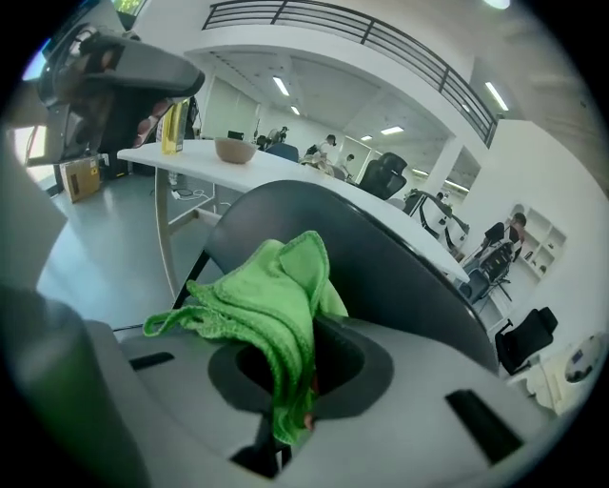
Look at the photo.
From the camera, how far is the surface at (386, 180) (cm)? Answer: Roughly 122.9 cm.
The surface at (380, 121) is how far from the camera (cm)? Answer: That's 283.1 cm.
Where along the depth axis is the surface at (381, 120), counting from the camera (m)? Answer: Maybe 2.756 m.
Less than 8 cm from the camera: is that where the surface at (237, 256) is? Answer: No.
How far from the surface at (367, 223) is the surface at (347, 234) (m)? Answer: Looks like 0.018 m.
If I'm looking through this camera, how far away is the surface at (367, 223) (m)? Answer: 0.106 m or so.
